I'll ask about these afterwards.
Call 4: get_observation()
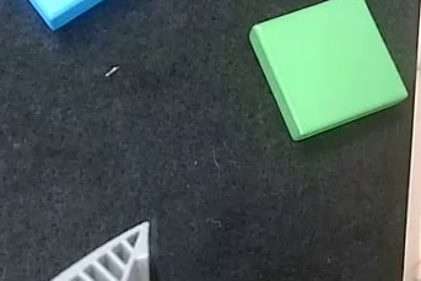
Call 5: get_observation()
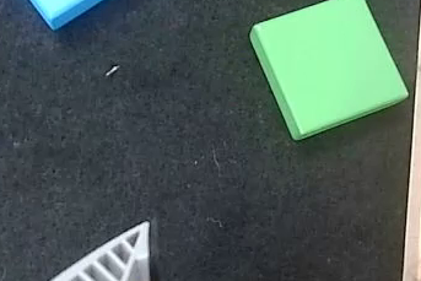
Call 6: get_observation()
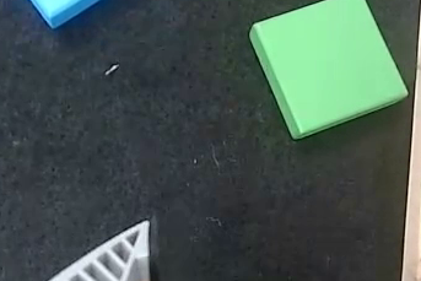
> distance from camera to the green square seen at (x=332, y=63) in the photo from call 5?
Approximately 16.1 centimetres.
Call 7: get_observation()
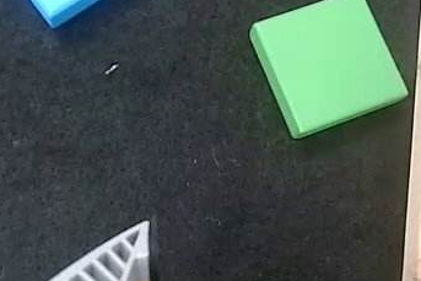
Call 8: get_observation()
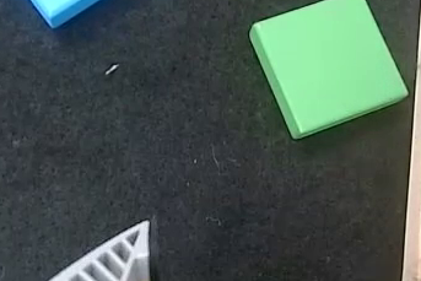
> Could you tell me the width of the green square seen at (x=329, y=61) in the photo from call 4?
Close to 3.6 centimetres.
